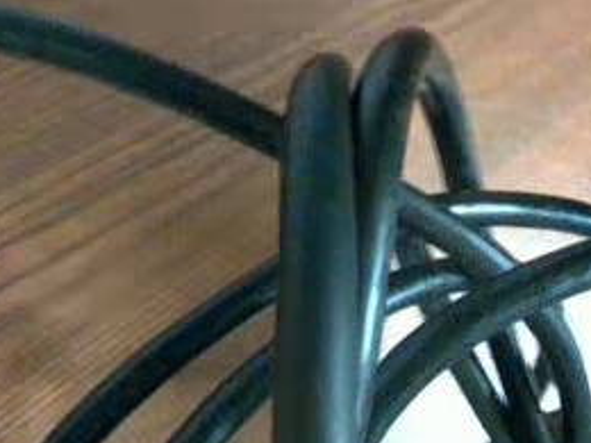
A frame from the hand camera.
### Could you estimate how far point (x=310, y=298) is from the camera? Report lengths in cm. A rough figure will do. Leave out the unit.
7

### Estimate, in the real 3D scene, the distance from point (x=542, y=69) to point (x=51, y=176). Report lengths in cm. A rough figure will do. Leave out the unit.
24

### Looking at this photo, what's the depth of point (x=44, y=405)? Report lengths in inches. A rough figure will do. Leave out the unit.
9

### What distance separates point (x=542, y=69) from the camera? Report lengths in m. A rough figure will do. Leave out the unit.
0.36

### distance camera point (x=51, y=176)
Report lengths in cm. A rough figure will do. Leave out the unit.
25

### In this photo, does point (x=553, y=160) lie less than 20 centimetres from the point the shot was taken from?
no

